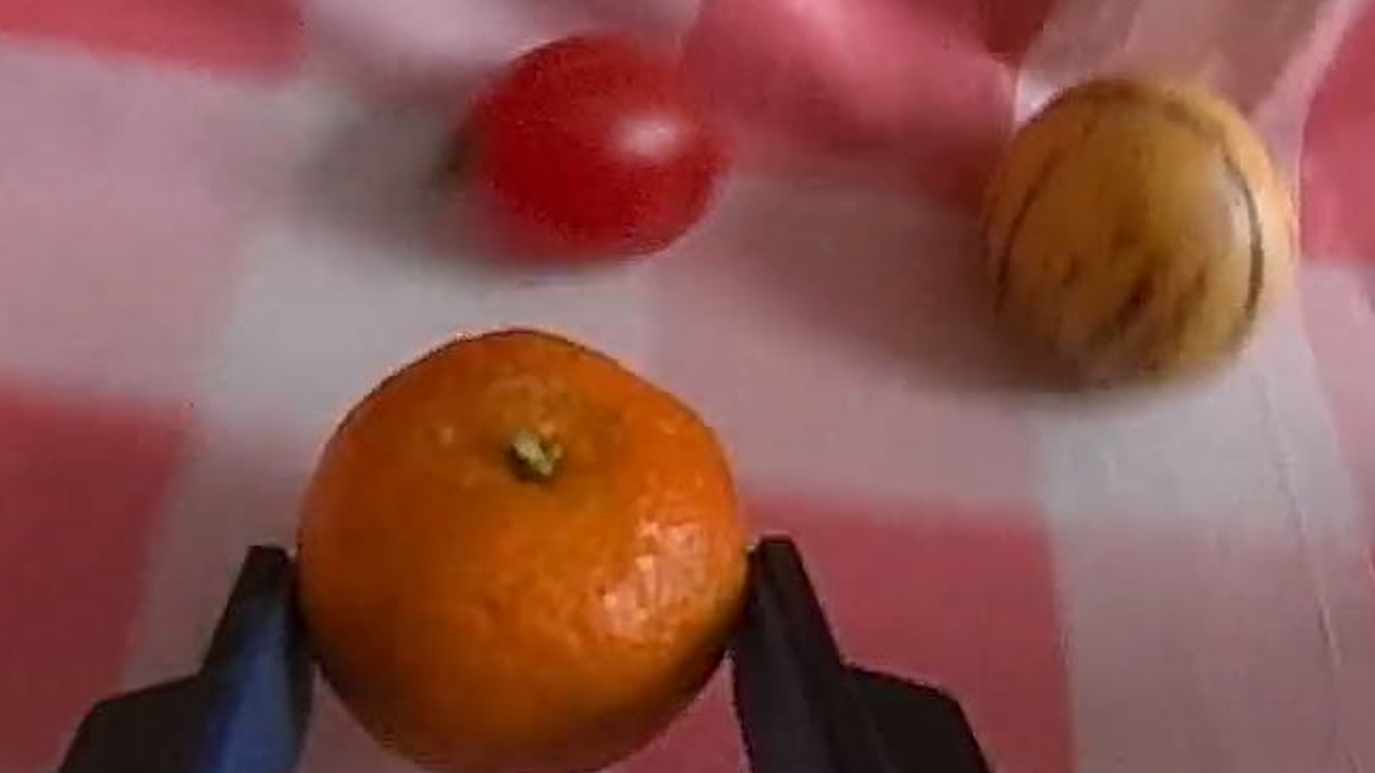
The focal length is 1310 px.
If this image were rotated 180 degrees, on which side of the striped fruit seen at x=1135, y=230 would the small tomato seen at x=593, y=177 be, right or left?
right
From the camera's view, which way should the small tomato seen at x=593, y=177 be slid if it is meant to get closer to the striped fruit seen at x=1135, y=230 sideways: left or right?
right
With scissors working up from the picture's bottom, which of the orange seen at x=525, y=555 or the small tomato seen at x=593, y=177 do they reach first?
the orange
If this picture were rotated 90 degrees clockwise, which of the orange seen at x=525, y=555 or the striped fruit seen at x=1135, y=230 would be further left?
the orange
